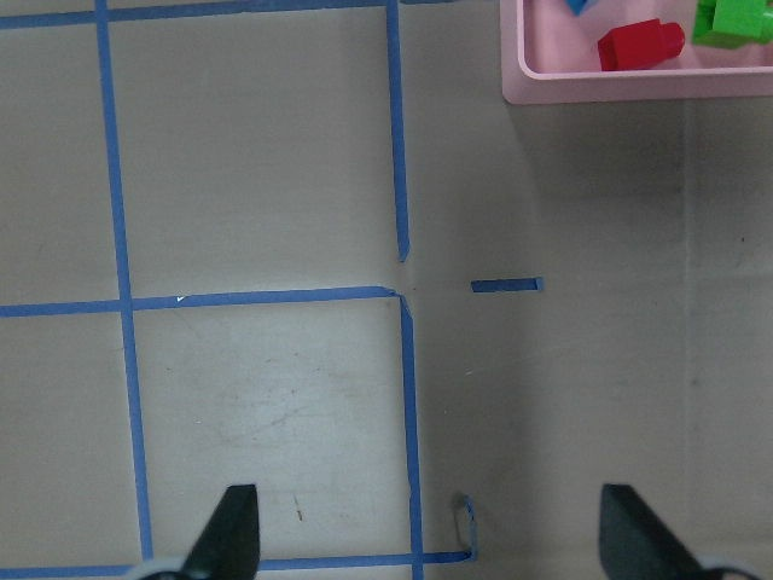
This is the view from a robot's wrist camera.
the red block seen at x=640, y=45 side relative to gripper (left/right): Right
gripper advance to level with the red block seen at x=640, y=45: 29.3 cm
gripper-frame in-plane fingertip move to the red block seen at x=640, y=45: Right by 18.1 cm and up by 21.8 cm
